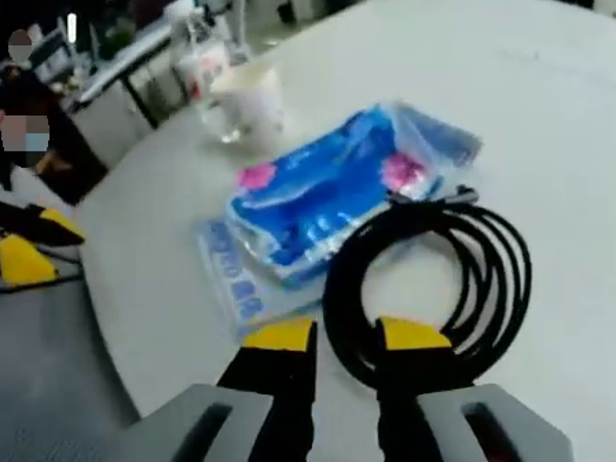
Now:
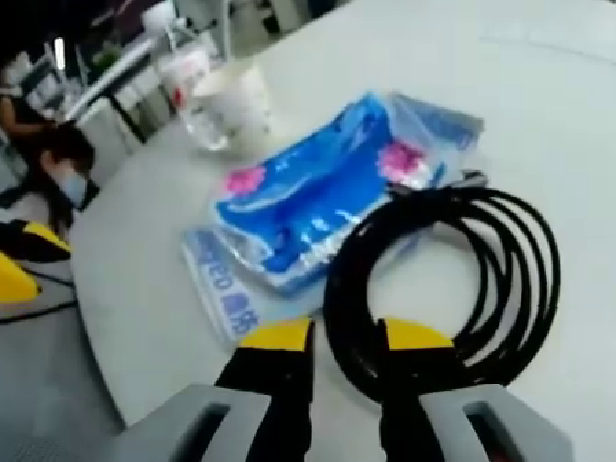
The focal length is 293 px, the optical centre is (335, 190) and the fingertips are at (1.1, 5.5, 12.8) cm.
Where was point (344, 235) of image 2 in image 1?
[345, 236]
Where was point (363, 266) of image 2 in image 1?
[360, 265]
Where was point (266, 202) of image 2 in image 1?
[276, 201]
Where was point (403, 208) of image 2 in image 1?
[400, 215]
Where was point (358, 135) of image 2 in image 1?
[364, 144]
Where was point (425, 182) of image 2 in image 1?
[422, 193]
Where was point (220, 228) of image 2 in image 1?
[233, 222]
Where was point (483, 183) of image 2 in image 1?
[473, 200]
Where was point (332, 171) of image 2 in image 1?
[339, 176]
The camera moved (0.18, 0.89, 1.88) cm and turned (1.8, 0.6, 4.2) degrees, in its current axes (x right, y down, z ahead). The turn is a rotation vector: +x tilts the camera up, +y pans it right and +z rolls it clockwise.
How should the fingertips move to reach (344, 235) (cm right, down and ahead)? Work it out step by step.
Match in image 1: (345, 236)
Lens distortion: small
Corrected for the turn = (345, 236) rotated by (-1.8, -0.6, -4.2) degrees = (346, 245)
Shift in y = 245 - 235 = 10 px
Pixels from centre = 245 - 190 = 55 px
Depth = (focal length * move down - pixels from centre * move ahead) / shift = (293 * 0.89 - 55 * 1.88) / 10 = (260.77 - 103.4) / 10 = 157.37 / 10 = 15.7 cm
Right of the camera = (x - centre x) * depth / focal length = (344 - 335) * 15.7 / 293 = 0.5 cm
Down from the camera = (y - centre y) * depth / focal length = (235 - 190) * 15.7 / 293 = 2.4 cm
Offset = (right, down, depth) - fingertips = (0.5, 2.4, 15.7) - (1.1, 5.5, 12.8) = (-0.6, -3.1, 2.9) cm
If I closed now, would that point be between the fingertips? no
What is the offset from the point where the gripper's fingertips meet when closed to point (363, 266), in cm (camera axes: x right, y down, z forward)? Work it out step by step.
Match in image 1: (360, 265)
Lens distortion: small
Corrected for the turn = (360, 265) rotated by (-1.8, -0.6, -4.2) degrees = (363, 273)
Shift in y = 273 - 266 = 7 px, too small to triangulate
Depth: about 14.3 cm
Right of the camera = (x - centre x) * depth / focal length = (363 - 335) * 14.3 / 293 = 1.4 cm
Down from the camera = (y - centre y) * depth / focal length = (266 - 190) * 14.3 / 293 = 3.7 cm
Offset = (right, down, depth) - fingertips = (1.4, 3.7, 14.3) - (1.1, 5.5, 12.8) = (0.3, -1.8, 1.5) cm
If I closed now, would that point be between the fingertips? no
